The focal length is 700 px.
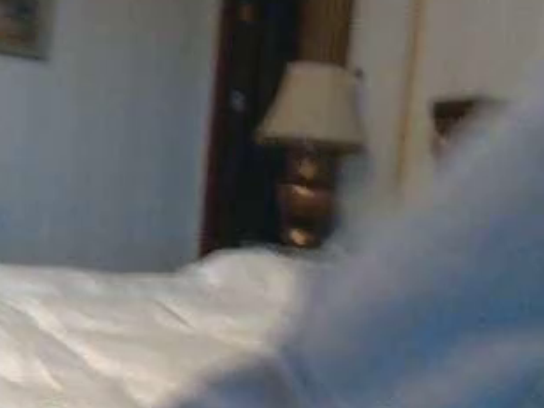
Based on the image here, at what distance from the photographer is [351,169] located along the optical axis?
298.9 centimetres

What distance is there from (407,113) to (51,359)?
2.130 metres

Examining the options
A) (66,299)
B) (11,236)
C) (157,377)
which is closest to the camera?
(157,377)

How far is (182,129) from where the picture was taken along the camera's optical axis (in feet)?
13.014

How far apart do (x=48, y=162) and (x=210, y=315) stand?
253.1 cm

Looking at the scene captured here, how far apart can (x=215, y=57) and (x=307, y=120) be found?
1.435 metres

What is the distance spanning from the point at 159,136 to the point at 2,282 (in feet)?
8.492

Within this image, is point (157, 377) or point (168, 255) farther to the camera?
point (168, 255)

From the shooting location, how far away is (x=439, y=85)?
2.631 meters

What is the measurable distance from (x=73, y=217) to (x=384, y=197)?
1.721m

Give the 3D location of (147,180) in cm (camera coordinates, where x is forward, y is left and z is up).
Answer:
(386.8, 70.4, 13.2)

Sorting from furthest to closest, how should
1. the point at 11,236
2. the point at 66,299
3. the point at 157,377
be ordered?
the point at 11,236 → the point at 66,299 → the point at 157,377

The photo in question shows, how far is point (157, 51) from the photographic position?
12.638 ft

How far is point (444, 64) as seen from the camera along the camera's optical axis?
2.625 m

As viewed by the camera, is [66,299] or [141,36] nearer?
[66,299]

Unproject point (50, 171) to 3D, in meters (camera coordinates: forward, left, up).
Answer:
(3.557, 1.164, 0.173)

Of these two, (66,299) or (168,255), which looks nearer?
(66,299)

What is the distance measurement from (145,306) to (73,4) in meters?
2.693

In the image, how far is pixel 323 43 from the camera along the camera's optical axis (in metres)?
3.187

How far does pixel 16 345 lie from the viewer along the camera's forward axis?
2.896ft

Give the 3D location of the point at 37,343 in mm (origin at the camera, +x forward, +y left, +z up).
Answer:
(917, 324, -193)

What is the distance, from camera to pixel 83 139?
3648 millimetres

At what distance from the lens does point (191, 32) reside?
156.02 inches
